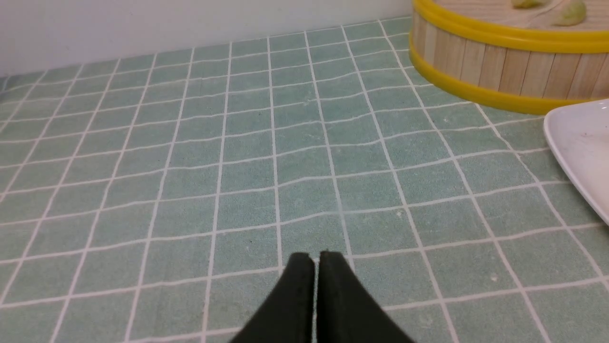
Prompt: camera to the point at 488,271 distance pls
Report lengths in m. No need to be exact.
Response: ~0.26 m.

Prompt: Which one is more in the foreground, the point at 168,194 or the point at 148,303?
Response: The point at 148,303.

Prompt: Please tell me the depth of the point at 113,179 as seen from the camera. Report lengths in m. No need to be exact.
Response: ~0.37 m.

Prompt: The point at 289,213 is less than 0.7 m from camera, true? (yes/no)
Response: Yes.

Prompt: 0.6 m — is the point at 293,207 closer than that to the camera? (yes/no)
Response: Yes.

Prompt: What's the spatial distance between the point at 510,152 and the point at 113,179 in m? No need to be exact.
Response: ~0.33 m.

